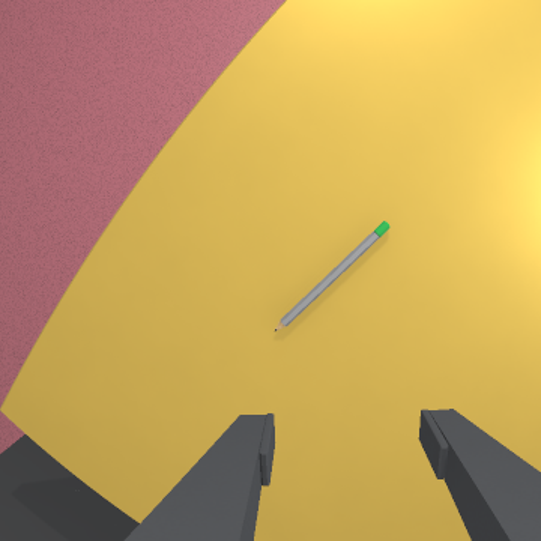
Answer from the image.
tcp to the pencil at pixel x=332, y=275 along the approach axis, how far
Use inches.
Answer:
About 11.2 in along the axis.
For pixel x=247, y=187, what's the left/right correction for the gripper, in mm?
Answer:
Something like 63 mm to the left.
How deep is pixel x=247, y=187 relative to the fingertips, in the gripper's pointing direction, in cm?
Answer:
About 29.4 cm along the axis.
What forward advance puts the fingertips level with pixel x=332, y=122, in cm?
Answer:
Close to 29.6 cm.
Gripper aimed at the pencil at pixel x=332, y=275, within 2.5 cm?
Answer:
yep
